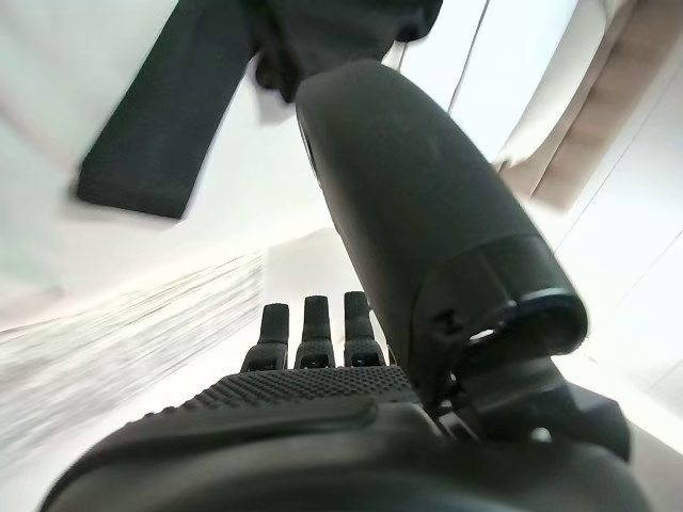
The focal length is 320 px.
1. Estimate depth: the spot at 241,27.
about 12 inches
